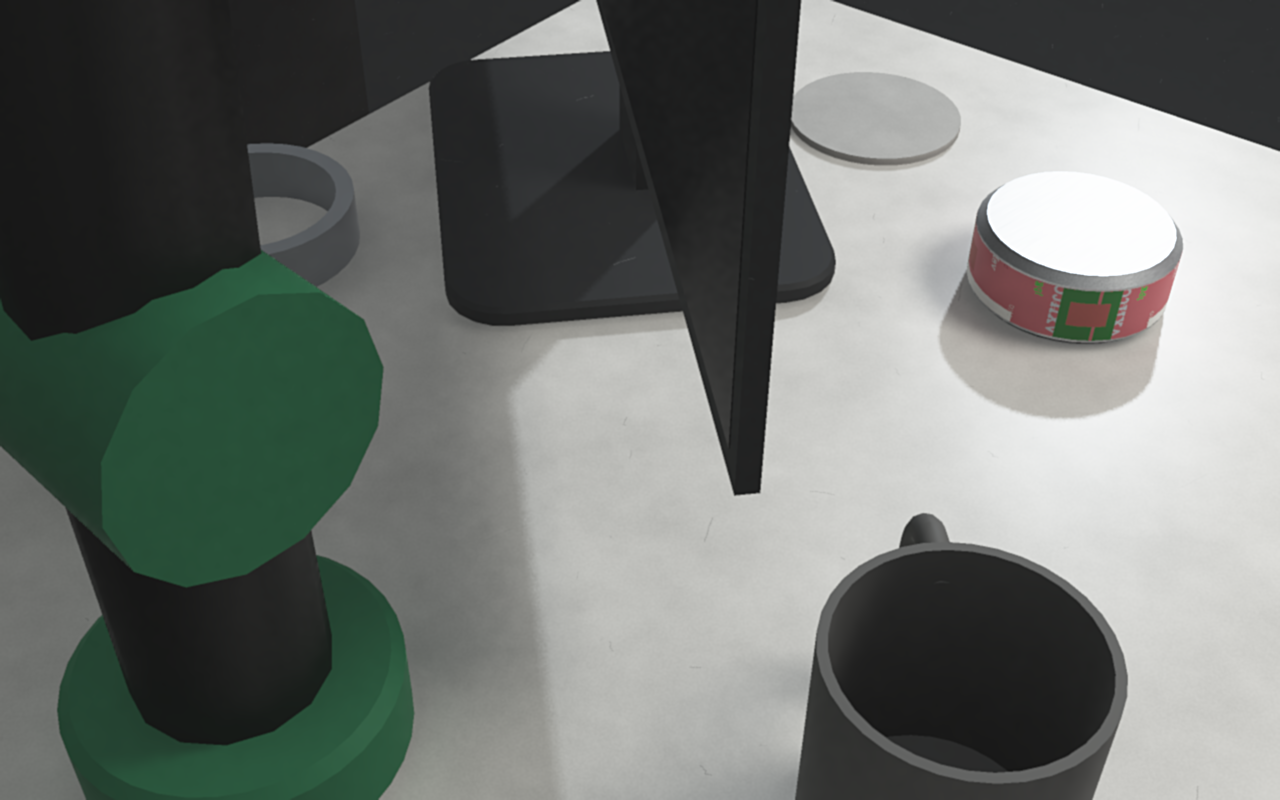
[request] How far off is the coaster at (875, 118) from whoever took this picture, in cm? Leave out the unit.
[reply] 75
[request] Find which of the spot at (57, 517) and the mug at (959, 679) lies farther from the camera.
[reply] spot at (57, 517)
[request] What's the camera's distance to the monitor at (587, 205), in cm? Leave out the unit.
[reply] 67
[request] Out of the spot at (833, 64) and the spot at (871, 398), which one is the farther away?
[reply] spot at (833, 64)
[request] distance camera the can at (1074, 257)
Measure in cm. Leave out the unit.
[reply] 60
[request] Tell me how far into the scene the spot at (1038, 113) sits, measured from the camera. Measure in cm. Leave out the unit.
[reply] 76
[request] Check whether the distance from the camera to the spot at (377, 769) is below 26 cm.
[reply] no
[request] Please tell me the depth of the spot at (167, 418) as seen from the camera. Measure in cm. Leave out the unit.
[reply] 32
